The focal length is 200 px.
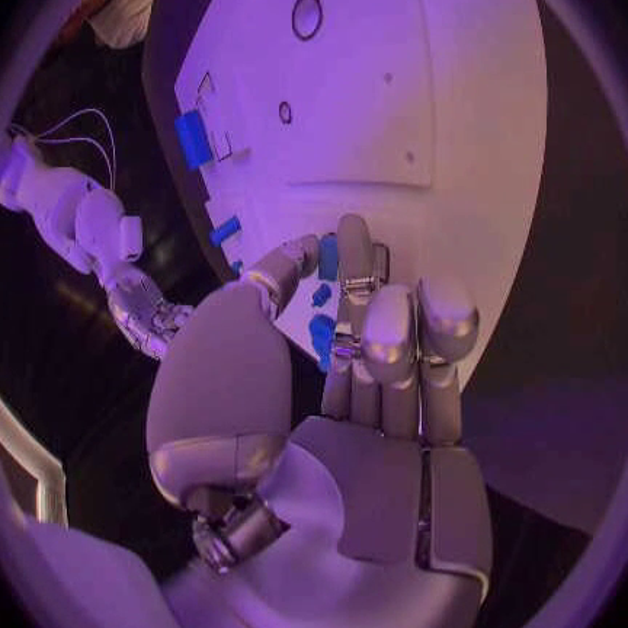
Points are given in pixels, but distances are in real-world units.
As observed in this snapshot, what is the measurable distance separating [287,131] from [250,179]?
73 mm

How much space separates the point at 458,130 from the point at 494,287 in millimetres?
66

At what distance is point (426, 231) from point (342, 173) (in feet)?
0.18

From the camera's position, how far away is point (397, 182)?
0.281 ft

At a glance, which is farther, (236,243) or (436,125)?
(236,243)

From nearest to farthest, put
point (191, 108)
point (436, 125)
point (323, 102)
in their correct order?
point (436, 125) < point (323, 102) < point (191, 108)

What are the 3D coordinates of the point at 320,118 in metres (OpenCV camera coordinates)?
(0.003, -0.090, 0.093)

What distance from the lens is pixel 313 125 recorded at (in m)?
0.10

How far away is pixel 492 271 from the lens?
0.251 ft

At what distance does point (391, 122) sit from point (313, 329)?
173mm

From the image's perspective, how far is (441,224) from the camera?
8.5 centimetres

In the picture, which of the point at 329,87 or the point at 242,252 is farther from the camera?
the point at 242,252

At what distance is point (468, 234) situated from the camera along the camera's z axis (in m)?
0.08

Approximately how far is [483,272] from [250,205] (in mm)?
207

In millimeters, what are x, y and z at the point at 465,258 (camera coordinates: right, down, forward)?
(79, -23, 84)

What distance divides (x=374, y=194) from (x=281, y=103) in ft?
0.27

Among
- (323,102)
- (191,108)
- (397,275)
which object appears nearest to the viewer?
(323,102)

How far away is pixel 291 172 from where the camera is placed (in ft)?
0.43

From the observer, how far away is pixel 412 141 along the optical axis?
7.1cm

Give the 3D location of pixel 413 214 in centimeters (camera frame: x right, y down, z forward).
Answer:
(5.3, -4.2, 9.3)

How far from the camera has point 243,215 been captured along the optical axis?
8.39 inches

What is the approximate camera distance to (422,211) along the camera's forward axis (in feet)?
0.29

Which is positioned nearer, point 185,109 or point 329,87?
point 329,87
